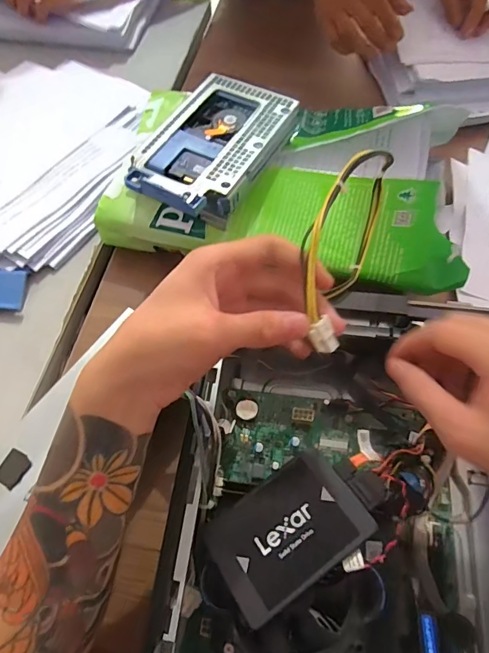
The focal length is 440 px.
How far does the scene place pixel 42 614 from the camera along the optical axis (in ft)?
0.807

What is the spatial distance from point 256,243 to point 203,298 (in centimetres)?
4.6

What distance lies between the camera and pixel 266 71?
69.3 centimetres

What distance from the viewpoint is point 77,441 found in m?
0.245

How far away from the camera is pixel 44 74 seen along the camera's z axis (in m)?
0.654

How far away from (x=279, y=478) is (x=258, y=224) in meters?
0.251

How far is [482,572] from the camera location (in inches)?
13.45

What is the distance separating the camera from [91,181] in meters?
0.520

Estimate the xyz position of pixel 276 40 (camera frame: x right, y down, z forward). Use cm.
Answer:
(5.5, -48.6, 74.3)

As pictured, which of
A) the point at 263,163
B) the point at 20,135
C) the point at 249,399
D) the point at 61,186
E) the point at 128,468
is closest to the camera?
the point at 128,468

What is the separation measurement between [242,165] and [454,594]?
40.6 centimetres

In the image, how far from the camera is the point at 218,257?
0.814 ft

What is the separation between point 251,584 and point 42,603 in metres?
0.122

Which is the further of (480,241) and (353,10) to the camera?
(353,10)

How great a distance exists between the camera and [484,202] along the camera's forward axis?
51.8 centimetres

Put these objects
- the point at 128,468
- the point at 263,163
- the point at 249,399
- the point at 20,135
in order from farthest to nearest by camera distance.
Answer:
1. the point at 20,135
2. the point at 263,163
3. the point at 249,399
4. the point at 128,468

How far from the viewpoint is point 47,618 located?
247 millimetres

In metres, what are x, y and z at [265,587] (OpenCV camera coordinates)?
(0.013, 0.163, 0.272)

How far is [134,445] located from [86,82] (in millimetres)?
625

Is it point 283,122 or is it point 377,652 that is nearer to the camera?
point 377,652

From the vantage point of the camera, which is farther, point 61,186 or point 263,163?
point 61,186

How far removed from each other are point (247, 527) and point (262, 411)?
0.400 feet

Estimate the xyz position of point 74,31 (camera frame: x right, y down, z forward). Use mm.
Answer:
(-277, -479, 708)
